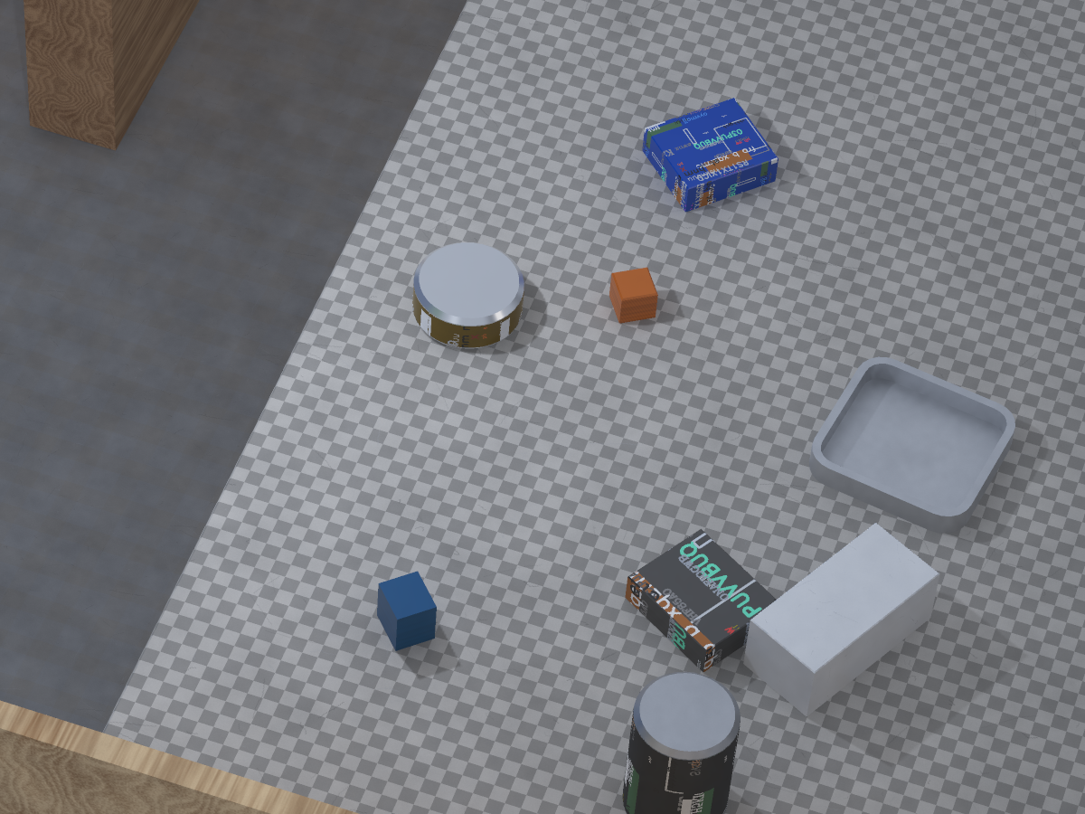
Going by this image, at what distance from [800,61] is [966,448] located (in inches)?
16.47

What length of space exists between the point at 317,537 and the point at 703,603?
0.955 feet

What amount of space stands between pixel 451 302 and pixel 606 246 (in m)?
0.16

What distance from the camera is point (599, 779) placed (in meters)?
3.03

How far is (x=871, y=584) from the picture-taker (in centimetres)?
308.5

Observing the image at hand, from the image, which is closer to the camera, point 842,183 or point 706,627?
point 706,627

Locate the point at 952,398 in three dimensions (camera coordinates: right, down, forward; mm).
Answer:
(312, -7, 3257)

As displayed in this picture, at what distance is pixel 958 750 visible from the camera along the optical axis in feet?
10.05

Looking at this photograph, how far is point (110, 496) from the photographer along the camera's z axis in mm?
4090

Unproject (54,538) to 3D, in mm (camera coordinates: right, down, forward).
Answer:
(-463, 125, 4053)

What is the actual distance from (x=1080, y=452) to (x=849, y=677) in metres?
0.29

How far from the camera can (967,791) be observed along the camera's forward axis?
3.04 m

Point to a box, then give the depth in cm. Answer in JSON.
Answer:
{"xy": [841, 619], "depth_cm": 306.4}

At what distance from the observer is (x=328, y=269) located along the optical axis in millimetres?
4290

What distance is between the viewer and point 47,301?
4.24m

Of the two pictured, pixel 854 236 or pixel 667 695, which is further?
pixel 854 236

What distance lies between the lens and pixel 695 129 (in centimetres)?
339.9

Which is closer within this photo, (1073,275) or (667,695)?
(667,695)
